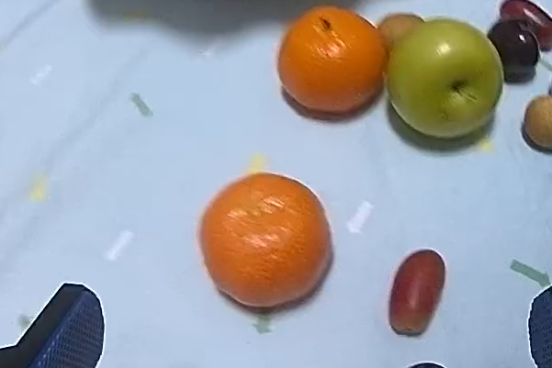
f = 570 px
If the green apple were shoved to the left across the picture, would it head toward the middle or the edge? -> the middle
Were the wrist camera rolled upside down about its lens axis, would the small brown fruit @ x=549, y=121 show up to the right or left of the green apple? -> left
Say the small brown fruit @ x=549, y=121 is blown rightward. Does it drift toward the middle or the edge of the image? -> the edge
